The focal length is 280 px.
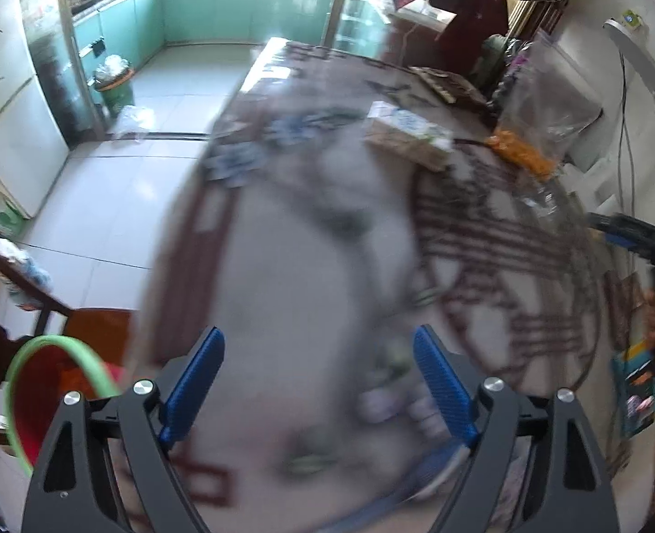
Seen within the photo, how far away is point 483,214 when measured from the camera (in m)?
0.324

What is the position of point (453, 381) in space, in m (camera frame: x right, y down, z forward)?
(0.042, 0.039, 0.081)

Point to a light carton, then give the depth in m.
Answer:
(408, 135), 0.303 m

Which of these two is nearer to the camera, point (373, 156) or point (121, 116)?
point (373, 156)

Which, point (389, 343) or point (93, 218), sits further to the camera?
point (93, 218)

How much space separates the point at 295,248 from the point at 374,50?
1050 mm

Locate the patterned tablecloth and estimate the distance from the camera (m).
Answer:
(304, 251), 0.246 m

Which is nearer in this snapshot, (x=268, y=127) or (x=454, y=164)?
(x=268, y=127)

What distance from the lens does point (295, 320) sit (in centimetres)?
21.9

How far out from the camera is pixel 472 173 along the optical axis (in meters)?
0.357

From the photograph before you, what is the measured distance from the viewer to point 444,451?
0.194m

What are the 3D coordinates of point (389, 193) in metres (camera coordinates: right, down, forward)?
(0.070, -0.080, 0.298)

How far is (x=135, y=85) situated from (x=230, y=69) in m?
0.746

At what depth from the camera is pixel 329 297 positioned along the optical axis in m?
0.234

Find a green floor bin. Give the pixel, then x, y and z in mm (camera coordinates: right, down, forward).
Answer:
(116, 87), at (-1233, -1029, 1018)

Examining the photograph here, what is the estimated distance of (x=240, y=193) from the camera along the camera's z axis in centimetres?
25.8

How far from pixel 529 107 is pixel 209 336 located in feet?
1.876

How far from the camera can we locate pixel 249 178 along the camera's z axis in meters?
0.267

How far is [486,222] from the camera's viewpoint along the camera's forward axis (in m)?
0.319

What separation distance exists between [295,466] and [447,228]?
11.01 inches

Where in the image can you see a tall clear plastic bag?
[544,105]
